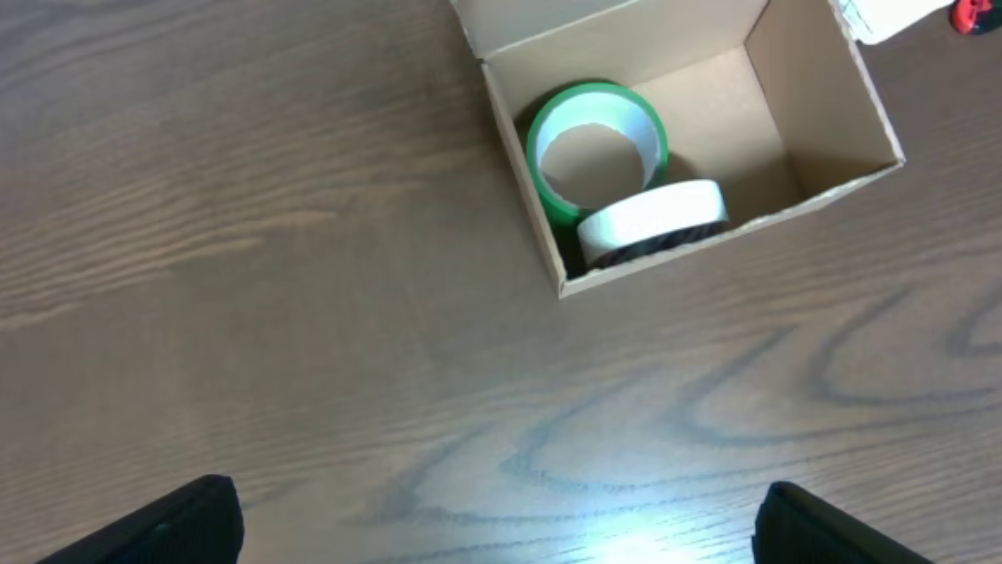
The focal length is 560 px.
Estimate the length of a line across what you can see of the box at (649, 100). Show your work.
True size ≈ 19.7 cm
Edges: (507, 151), (846, 31)
Apparent size = sqrt((846 - 507)^2 + (151 - 31)^2) = 360 px
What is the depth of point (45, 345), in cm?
43.8
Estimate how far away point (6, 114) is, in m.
0.459
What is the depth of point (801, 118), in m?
0.365
